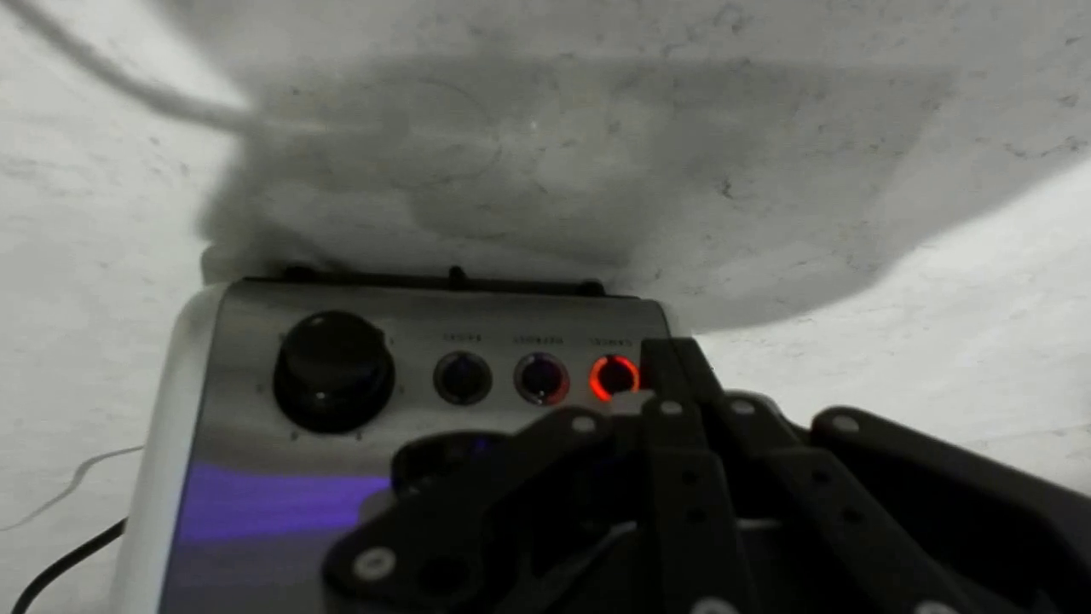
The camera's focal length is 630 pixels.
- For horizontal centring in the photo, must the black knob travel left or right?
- right
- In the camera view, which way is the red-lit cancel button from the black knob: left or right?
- right
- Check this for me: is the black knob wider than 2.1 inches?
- no
